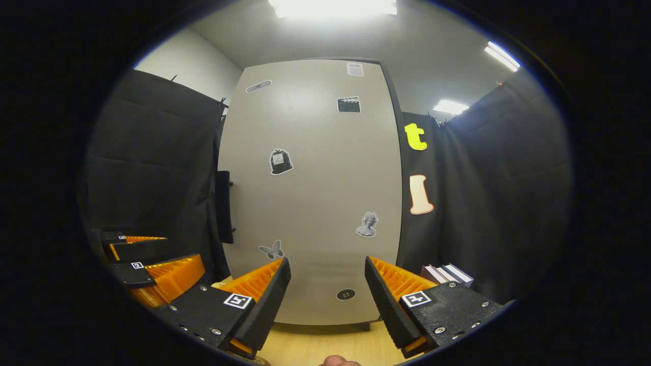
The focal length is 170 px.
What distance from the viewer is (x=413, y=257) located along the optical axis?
0.764 meters

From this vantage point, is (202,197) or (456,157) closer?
(202,197)

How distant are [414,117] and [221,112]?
4.735ft

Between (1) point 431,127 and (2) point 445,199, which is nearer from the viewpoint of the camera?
(2) point 445,199

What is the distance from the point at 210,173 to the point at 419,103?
6.582ft

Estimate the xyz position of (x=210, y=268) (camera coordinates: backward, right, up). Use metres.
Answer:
(-0.601, -0.621, -0.496)

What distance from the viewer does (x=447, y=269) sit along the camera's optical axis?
13.80 inches

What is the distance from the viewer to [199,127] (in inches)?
24.22

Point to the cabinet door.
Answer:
(311, 193)

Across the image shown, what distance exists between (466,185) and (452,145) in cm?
36.8

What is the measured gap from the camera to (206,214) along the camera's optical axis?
0.685 m

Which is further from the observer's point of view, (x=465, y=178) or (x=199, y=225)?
(x=465, y=178)

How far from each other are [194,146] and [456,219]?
5.067ft

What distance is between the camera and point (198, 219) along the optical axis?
616mm

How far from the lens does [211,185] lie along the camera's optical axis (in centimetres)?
75.0

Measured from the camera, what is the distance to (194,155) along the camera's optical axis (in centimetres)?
61.8

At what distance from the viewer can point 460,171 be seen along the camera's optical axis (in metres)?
0.788

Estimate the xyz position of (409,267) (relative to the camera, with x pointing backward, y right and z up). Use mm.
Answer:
(-749, 480, -529)
